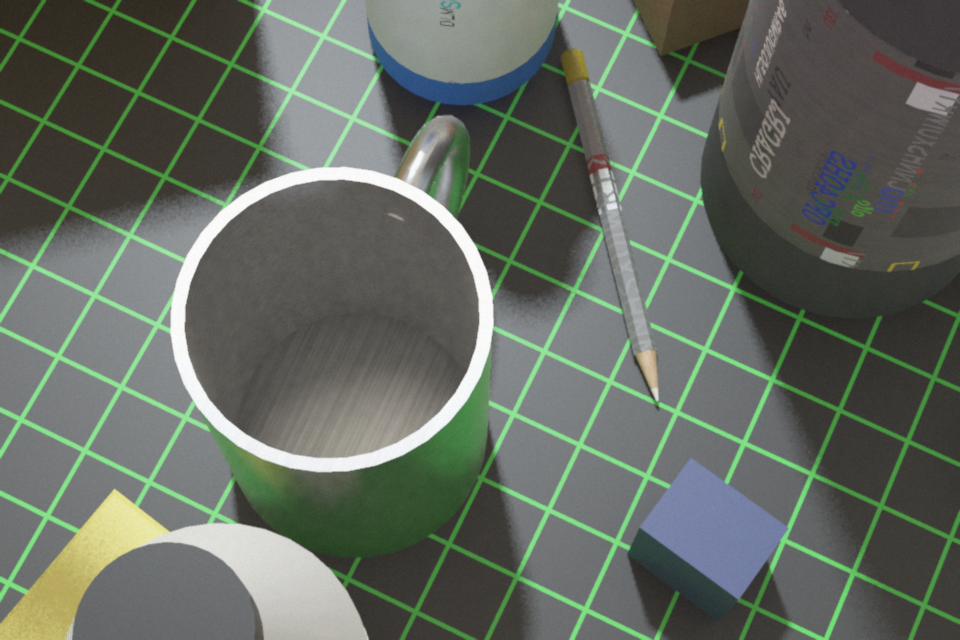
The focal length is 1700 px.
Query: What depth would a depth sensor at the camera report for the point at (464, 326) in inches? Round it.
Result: roughly 18 inches
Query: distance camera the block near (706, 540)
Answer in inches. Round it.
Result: roughly 18 inches
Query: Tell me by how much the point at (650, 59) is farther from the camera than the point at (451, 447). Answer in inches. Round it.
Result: roughly 5 inches
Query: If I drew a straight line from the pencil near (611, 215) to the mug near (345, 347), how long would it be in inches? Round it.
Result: roughly 3 inches
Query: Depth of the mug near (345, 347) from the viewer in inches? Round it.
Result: roughly 20 inches
